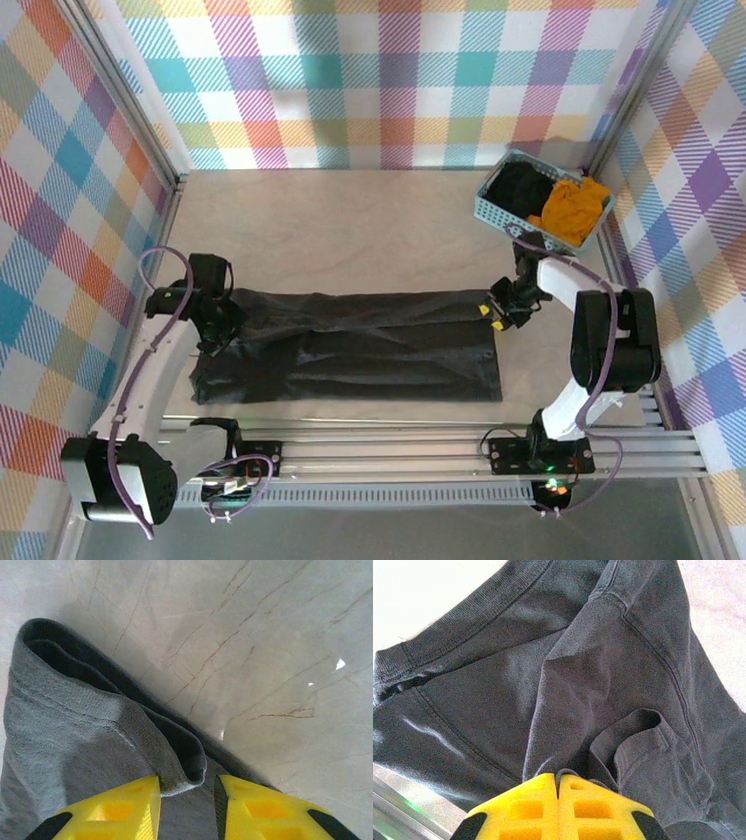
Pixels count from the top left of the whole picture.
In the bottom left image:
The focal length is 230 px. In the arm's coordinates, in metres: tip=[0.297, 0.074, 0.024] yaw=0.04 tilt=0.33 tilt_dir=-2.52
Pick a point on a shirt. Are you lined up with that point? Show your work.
Shirt: at (70, 729)
Spot straight below the gripper: (187, 787)
Offset right in the image ≈ -0.053 m
Offset up in the image ≈ 0.016 m
Image right, in the arm's axes = (cos(yaw), sin(yaw)) = (cos(0.04), sin(0.04)) = (0.999, 0.040)
Image up, in the arm's axes = (-sin(yaw), cos(yaw)) = (-0.040, 0.999)
Move = offset right × image right + offset up × image up = -0.053 × (0.999, 0.040) + 0.016 × (-0.040, 0.999) = (-0.054, 0.014) m
Target = tip + move = (0.297, 0.074) + (-0.054, 0.014) = (0.243, 0.088) m
Distance to move = √((-0.054)² + 0.014²) = 0.056 m
Lined up (within 0.02 m)? 0.056 ≥ 0.02, so no
